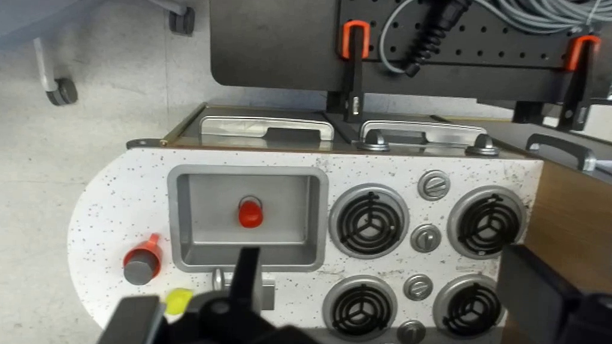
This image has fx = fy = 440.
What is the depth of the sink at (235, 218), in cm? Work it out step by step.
Real size ≈ 25.2 cm
Opposite edges: (169, 218), (327, 218)
Size in pixels = 327 − 169 = 158 px
Depth = focal length × real size / size in pixels = 440 × 25.2 / 158 = 70.2 cm
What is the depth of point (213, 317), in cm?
10.8
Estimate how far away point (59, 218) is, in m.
1.265
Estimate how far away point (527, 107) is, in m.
0.655
